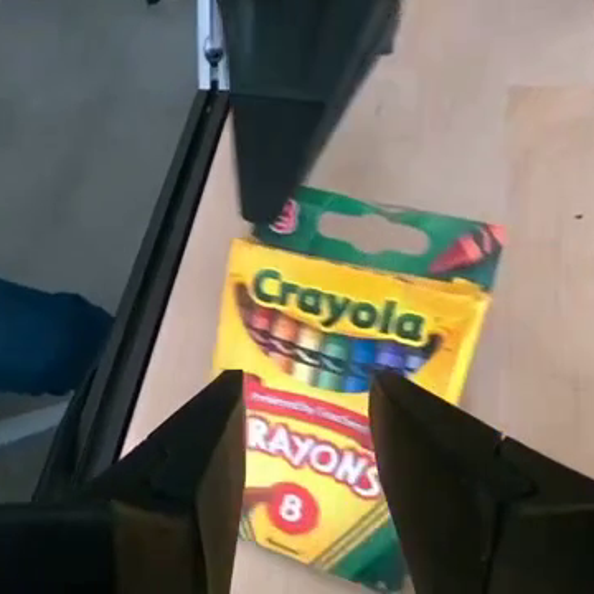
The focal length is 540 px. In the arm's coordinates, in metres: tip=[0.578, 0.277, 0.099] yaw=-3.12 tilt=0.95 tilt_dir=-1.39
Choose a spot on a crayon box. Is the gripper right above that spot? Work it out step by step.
Crayon box: at (352, 388)
Going straight down, the gripper lands at: (342, 457)
Offset right in the image ≈ 0.005 m
Offset up in the image ≈ 0.015 m
Image right, in the arm's axes = (cos(yaw), sin(yaw)) = (cos(-3.12), sin(-3.12)) = (-1.000, -0.022)
Image up, in the arm's axes = (-sin(yaw), cos(yaw)) = (0.022, -1.000)
Move = offset right × image right + offset up × image up = 0.005 × (-1.000, -0.022) + 0.015 × (0.022, -1.000) = (-0.005, -0.015) m
Goal = tip + move = (0.578, 0.277) + (-0.005, -0.015) = (0.573, 0.262) m
Distance to move = √((-0.005)² + (-0.015)²) = 0.016 m
Lined up (within 0.02 m)? 0.016 < 0.02, so yes
